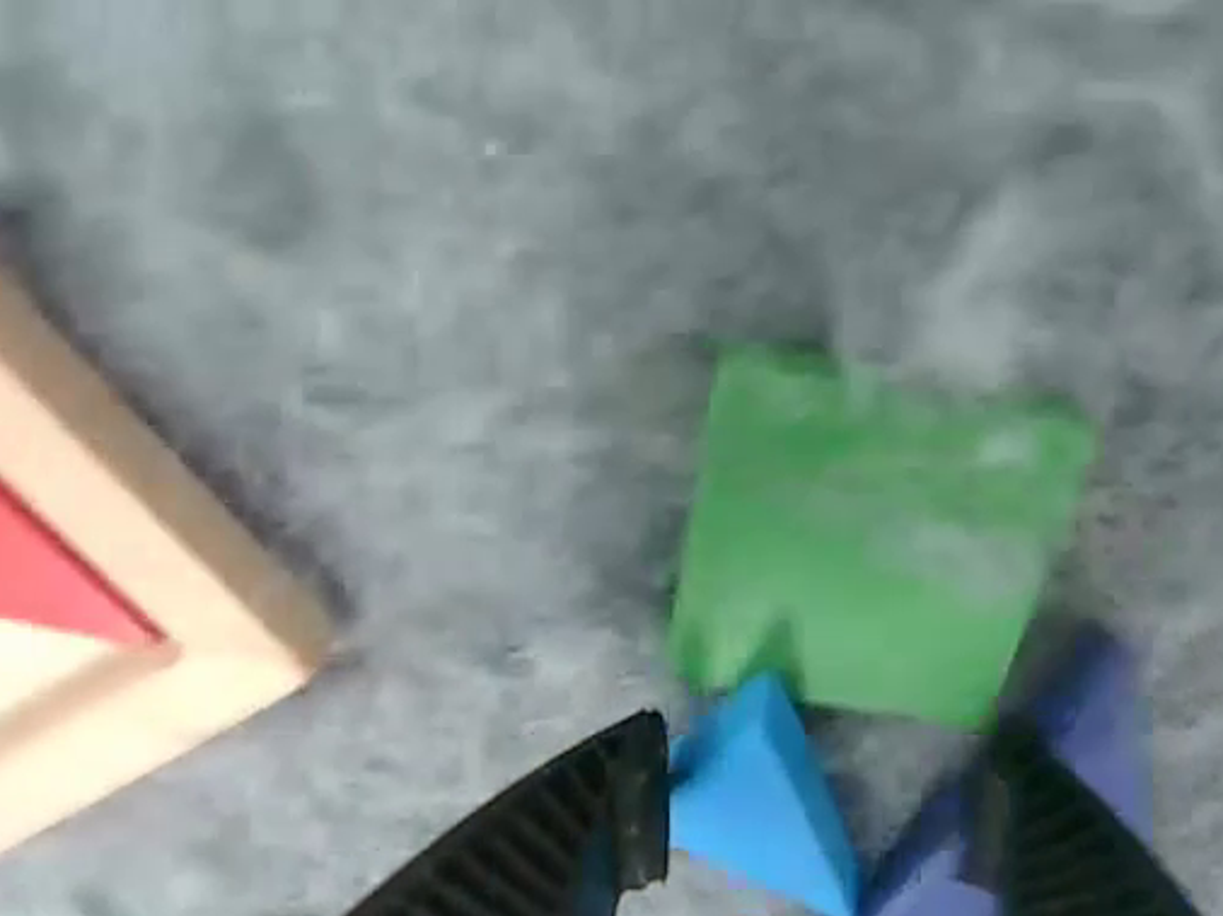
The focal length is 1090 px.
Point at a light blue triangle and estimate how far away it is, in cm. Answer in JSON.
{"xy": [757, 803], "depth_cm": 12.3}
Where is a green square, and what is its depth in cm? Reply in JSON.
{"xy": [885, 547], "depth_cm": 11.3}
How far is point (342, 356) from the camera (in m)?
0.11
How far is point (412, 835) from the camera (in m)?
0.14
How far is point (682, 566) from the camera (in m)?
0.12
